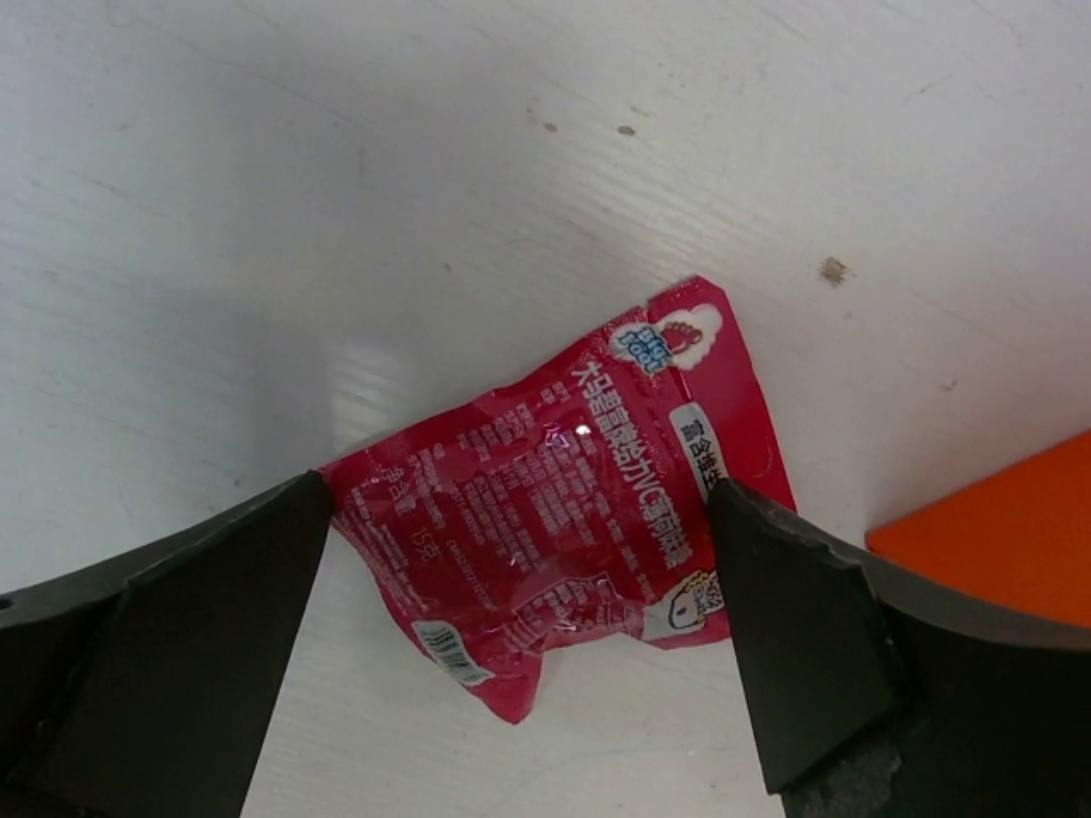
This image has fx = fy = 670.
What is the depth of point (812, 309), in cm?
14.9
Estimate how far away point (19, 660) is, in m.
0.063
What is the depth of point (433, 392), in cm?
14.6
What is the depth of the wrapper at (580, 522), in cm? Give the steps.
Physical span ≈ 9.6 cm
Opposite edges: (395, 619), (772, 424)
Span in the image = √((772 − 395)² + (619 − 424)²) = 424 px
Distance from the camera = focal length × physical span / span in the image = 670 × 9.6 / 424 = 15.2 cm
